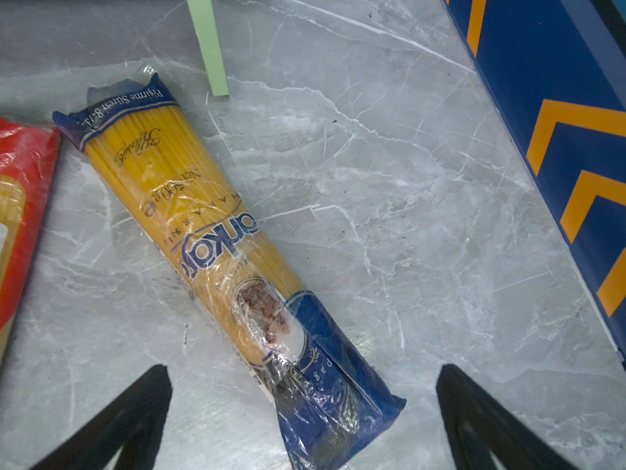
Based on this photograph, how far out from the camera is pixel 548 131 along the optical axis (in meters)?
0.301

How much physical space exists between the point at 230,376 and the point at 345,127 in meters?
0.212

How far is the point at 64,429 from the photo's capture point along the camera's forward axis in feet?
0.535

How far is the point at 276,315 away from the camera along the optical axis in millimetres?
165

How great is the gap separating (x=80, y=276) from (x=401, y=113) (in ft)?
0.961

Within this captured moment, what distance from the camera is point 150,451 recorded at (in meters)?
0.083

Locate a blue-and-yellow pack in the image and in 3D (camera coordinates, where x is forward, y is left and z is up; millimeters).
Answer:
[204, 244], at (166, 69, -5)

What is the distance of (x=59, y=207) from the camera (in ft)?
0.609

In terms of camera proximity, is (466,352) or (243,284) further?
(466,352)

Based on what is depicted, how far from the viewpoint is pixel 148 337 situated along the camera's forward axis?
0.593 ft

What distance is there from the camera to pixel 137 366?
0.176m

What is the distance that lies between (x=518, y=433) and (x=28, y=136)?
28.8 cm

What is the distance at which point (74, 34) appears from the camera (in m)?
0.210

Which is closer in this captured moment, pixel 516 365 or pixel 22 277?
pixel 22 277

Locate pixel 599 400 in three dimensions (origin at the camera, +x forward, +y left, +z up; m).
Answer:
(0.236, -0.244, -0.132)

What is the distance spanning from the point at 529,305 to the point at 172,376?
0.295 meters

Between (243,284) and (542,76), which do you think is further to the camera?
(542,76)

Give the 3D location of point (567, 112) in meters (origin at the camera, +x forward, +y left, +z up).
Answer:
(0.280, -0.267, 0.120)
